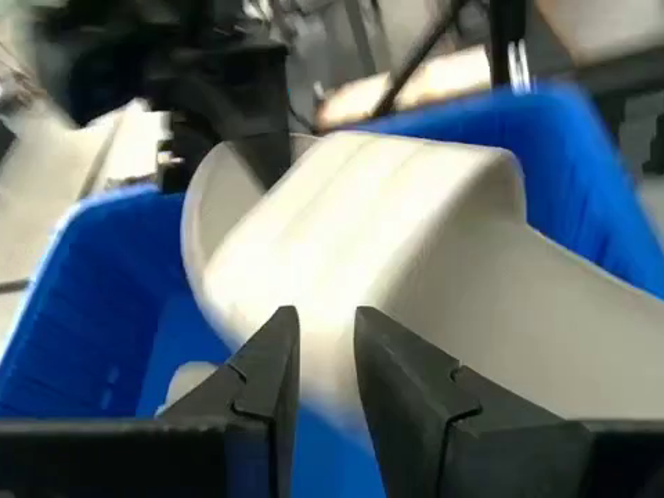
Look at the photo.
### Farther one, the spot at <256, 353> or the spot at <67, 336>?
the spot at <67, 336>

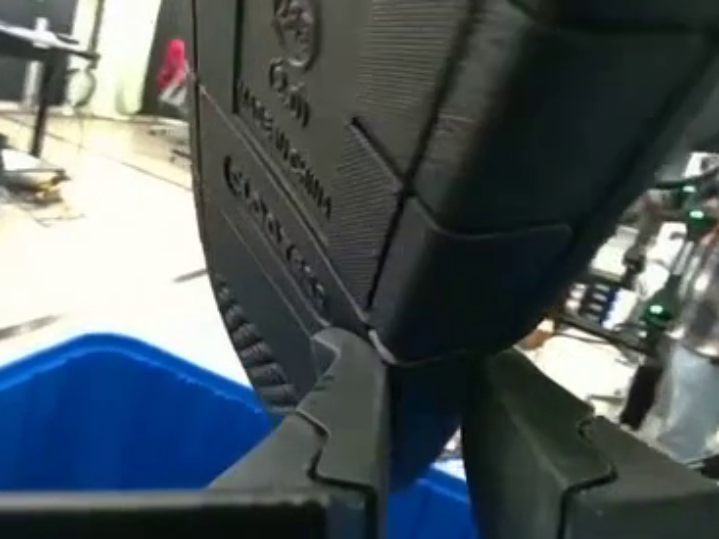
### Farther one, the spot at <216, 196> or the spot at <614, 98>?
the spot at <216, 196>

